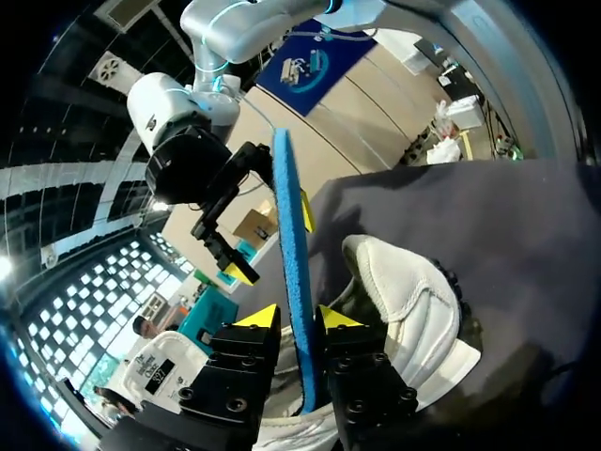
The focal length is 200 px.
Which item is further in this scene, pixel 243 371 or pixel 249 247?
pixel 249 247

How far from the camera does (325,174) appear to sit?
6.751 feet

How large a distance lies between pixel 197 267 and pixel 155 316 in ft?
3.93

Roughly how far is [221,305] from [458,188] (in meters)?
0.73

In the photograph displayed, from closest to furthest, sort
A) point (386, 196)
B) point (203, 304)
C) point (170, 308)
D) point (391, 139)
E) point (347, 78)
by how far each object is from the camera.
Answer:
point (386, 196) → point (203, 304) → point (347, 78) → point (391, 139) → point (170, 308)

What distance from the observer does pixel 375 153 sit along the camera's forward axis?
1.85m

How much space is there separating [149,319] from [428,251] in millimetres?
3415

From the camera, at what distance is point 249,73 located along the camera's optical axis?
4422 millimetres

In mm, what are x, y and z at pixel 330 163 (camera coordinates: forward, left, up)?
(2023, -332, 708)

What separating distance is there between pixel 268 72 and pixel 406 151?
5.919ft

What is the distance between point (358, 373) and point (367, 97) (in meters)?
2.50

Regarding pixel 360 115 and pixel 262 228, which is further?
pixel 360 115

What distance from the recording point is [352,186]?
578 millimetres

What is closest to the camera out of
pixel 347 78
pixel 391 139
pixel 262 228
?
pixel 262 228

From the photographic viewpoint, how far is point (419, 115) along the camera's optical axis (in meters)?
1.90

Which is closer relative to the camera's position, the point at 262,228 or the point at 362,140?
the point at 262,228

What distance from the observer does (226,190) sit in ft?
0.66

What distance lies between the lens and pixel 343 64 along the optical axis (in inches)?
48.27

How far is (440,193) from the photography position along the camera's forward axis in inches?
8.89

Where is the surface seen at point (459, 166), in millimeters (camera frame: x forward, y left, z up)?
(213, -241, 95)

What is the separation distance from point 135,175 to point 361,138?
6.36 meters

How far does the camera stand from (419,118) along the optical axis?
191.8 cm

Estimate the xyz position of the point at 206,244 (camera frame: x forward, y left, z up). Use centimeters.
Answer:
(21.8, 11.0, -1.7)
